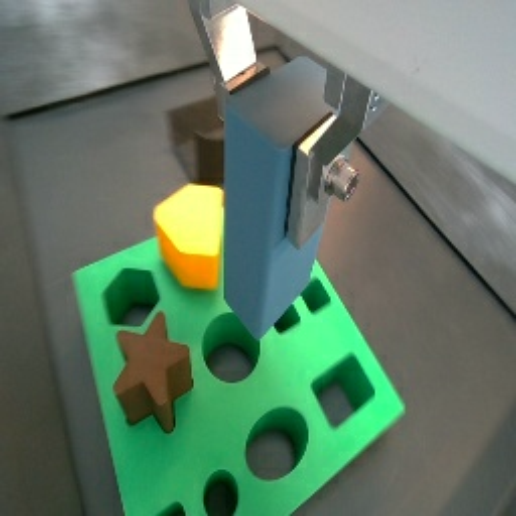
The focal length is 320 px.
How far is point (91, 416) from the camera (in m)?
0.291
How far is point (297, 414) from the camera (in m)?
0.271
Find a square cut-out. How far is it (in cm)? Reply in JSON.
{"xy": [341, 392], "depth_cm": 32.7}
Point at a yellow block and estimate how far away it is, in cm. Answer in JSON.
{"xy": [188, 222], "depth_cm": 28.2}
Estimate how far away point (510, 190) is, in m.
0.418
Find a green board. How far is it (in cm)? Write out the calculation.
Location: (315, 347)
Edges: (102, 403), (366, 344)
Span in pixels = sqrt((366 - 102)^2 + (403 - 344)^2) = 271 px
Physical span: about 23.7 cm
Depth = focal length * physical span / span in pixels = 320 * 23.7 / 271 = 28.0 cm
